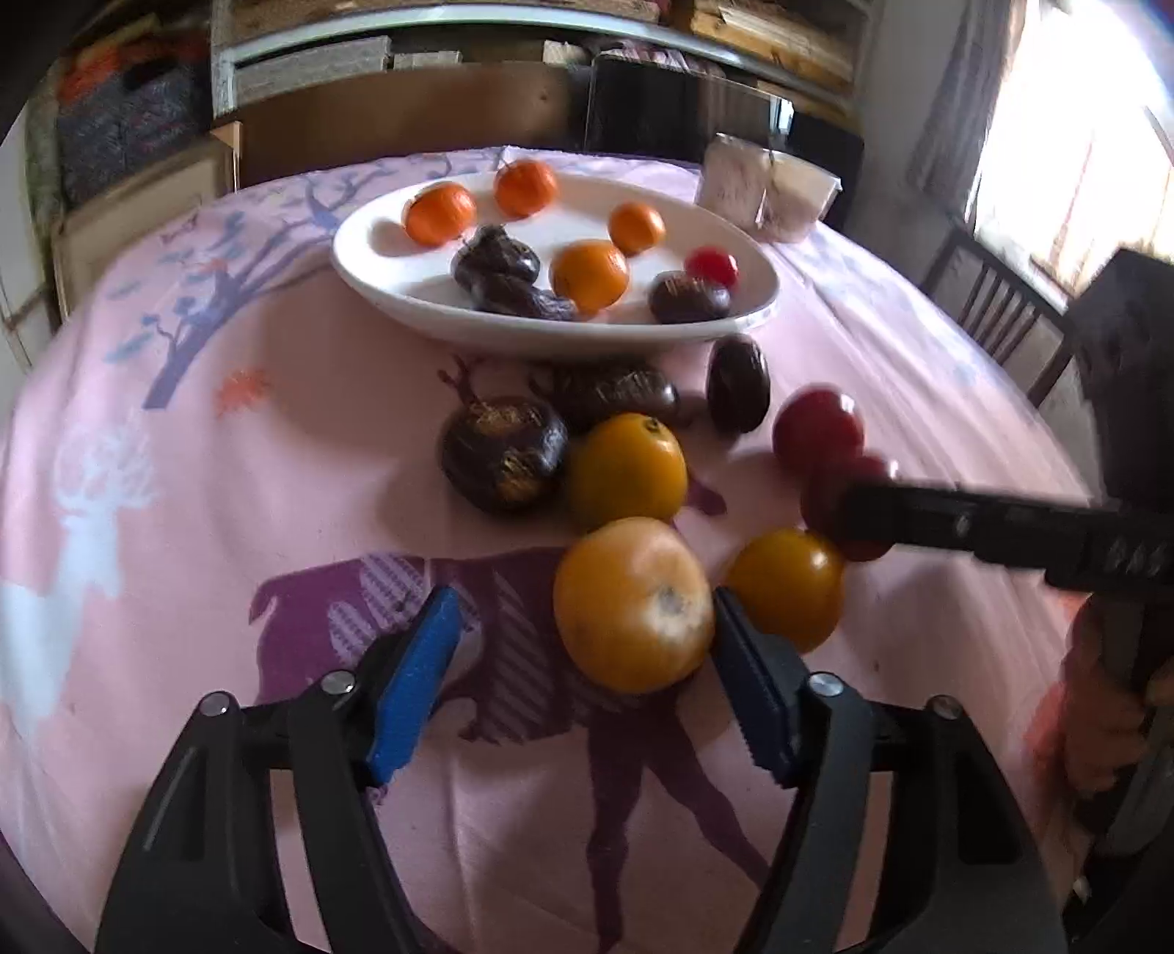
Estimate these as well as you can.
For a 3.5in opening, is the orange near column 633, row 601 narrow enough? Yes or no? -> Yes.
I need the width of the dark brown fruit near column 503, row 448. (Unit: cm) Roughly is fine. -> 4cm.
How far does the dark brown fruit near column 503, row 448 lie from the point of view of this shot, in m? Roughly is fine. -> 0.13m.
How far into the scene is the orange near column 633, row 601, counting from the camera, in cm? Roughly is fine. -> 9cm.
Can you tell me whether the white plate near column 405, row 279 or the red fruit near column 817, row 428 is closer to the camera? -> The red fruit.
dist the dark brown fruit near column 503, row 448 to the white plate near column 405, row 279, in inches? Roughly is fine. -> 6in.
